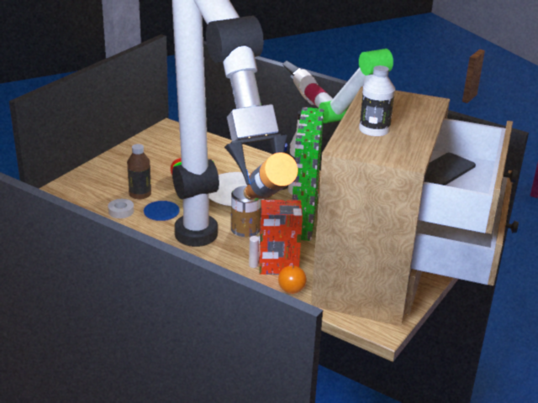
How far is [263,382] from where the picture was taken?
142.6cm

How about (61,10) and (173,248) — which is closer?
(173,248)

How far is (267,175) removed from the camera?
59.47 inches

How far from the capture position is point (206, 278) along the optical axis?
1.393 meters

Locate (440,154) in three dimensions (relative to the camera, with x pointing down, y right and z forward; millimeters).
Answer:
(-108, 390, 1940)

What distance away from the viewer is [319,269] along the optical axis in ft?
5.939

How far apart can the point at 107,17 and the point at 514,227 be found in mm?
3218

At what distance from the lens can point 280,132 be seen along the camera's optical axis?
2534 millimetres

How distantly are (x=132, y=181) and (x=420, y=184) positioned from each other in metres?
0.857

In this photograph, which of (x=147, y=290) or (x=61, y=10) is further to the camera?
(x=61, y=10)

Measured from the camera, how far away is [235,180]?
7.557 ft

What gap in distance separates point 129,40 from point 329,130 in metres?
2.521

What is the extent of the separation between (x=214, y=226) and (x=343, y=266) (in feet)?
1.328

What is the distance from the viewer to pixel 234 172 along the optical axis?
7.615 feet

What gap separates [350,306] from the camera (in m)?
1.833

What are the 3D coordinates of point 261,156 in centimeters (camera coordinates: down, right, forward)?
(-12.9, -2.1, 244.3)

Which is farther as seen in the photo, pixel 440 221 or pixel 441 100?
pixel 441 100
